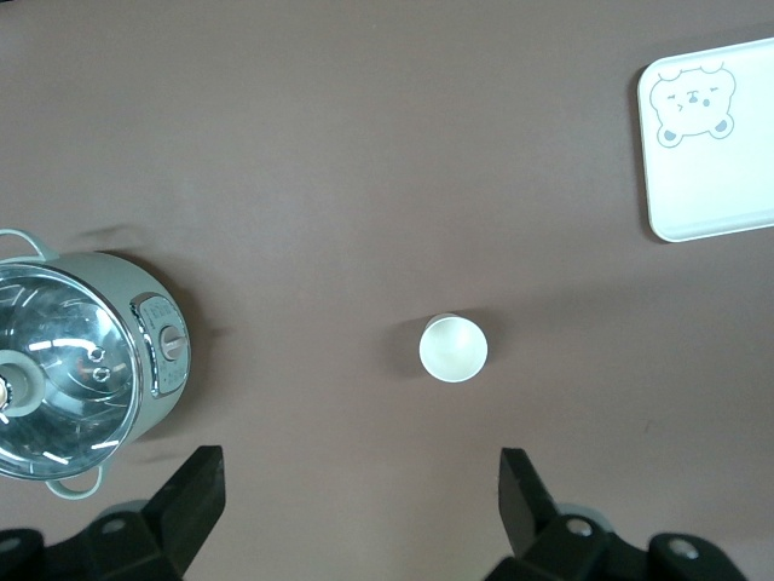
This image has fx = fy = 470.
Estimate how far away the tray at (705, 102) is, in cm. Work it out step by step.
Physical size ≈ 22.3 cm
Edges: (704, 51), (718, 234)
Apparent size = √((718 - 704)² + (234 - 51)²) = 184 px
Depth = focal length · physical size / apparent size = 470 · 22.3 / 184 = 57.0 cm
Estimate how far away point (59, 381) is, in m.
0.521
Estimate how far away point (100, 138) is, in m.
0.594
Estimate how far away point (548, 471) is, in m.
0.645
